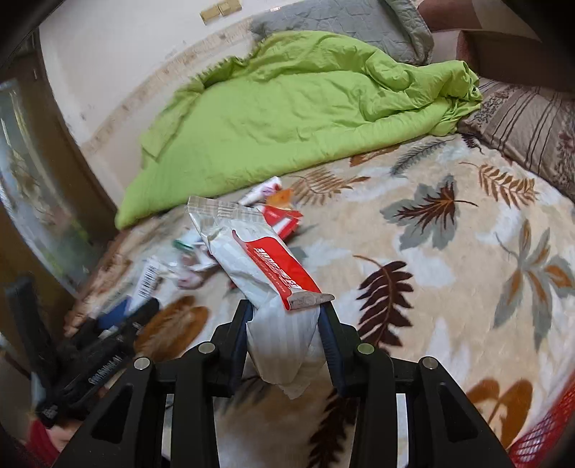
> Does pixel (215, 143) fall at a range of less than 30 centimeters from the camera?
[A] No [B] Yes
A
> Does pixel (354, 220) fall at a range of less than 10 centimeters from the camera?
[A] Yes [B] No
B
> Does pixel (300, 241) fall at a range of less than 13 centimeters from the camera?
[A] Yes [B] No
B
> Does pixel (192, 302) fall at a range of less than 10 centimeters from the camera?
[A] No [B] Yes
A
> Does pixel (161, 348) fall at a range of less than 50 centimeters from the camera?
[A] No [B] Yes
B
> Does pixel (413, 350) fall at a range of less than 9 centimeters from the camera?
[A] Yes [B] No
B
